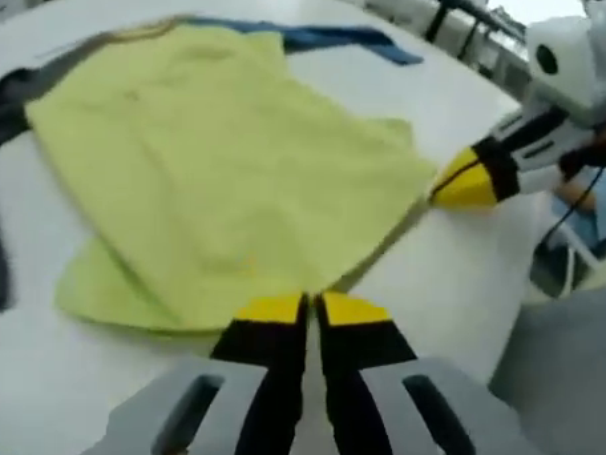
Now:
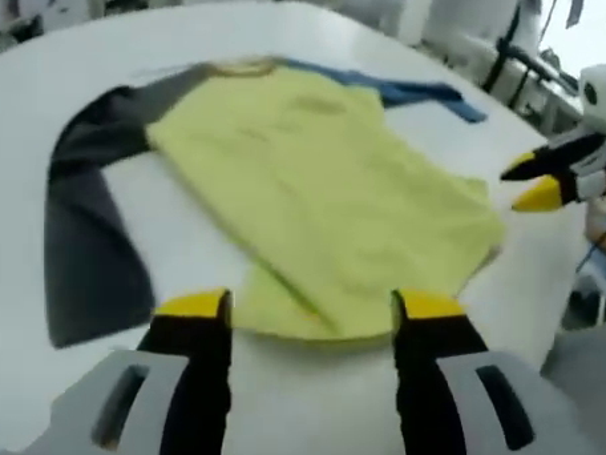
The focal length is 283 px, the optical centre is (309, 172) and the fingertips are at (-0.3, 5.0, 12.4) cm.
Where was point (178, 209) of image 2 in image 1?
[39, 187]
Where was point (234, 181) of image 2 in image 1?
[93, 147]
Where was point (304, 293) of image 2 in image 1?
[149, 271]
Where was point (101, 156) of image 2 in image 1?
out of view
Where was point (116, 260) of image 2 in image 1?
out of view
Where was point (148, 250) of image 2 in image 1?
[11, 237]
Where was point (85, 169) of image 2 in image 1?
out of view
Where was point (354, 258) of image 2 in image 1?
[219, 229]
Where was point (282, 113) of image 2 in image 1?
[167, 70]
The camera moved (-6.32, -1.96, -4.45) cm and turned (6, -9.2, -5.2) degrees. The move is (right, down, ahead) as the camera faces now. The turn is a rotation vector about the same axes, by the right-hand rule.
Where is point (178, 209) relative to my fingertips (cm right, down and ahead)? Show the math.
Match in image 1: (39, 187)
Lens distortion: too large to triangulate
Depth ≈ 20.2 cm
Right of the camera ≈ -10.2 cm
Down from the camera ≈ 2.9 cm
From the fingertips = (right, down, depth) - fingertips = (-10.2, 2.9, 20.2) - (-0.3, 5.0, 12.4) = (-9.9, -2.1, 7.8) cm
Is that point where the fingertips would close? no
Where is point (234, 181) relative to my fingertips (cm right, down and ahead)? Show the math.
Match in image 1: (93, 147)
Lens distortion: too large to triangulate
Depth ≈ 23.0 cm
Right of the camera = (x - centre x) * depth / focal length = (234 - 309) * 23.0 / 283 = -6.1 cm
Down from the camera = (y - centre y) * depth / focal length = (181 - 172) * 23.0 / 283 = 0.7 cm
From the fingertips = (right, down, depth) - fingertips = (-6.1, 0.7, 23.0) - (-0.3, 5.0, 12.4) = (-5.8, -4.3, 10.6) cm
Is that point where the fingertips would close? no
